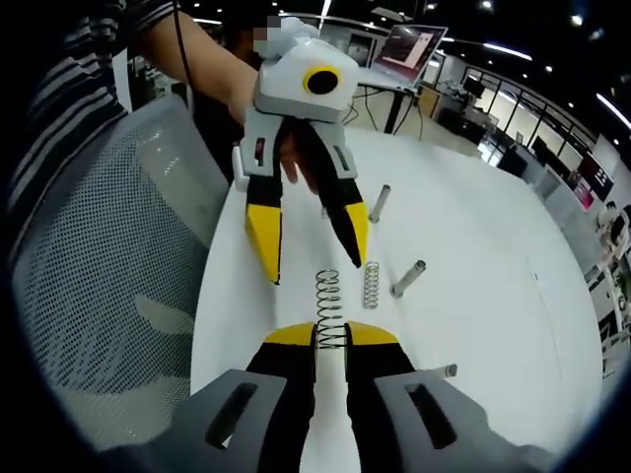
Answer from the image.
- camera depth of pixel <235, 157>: 12.8 cm
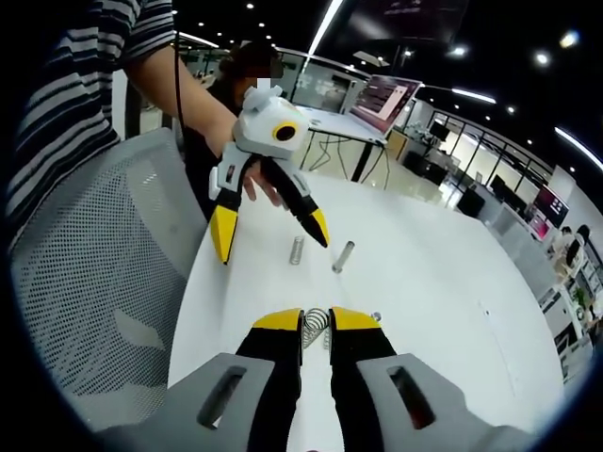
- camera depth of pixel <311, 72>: 431.7 cm
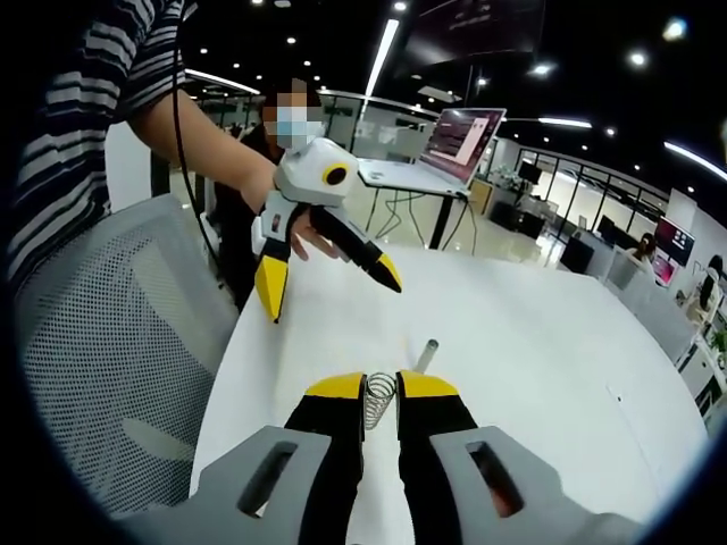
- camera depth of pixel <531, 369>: 27.4 cm
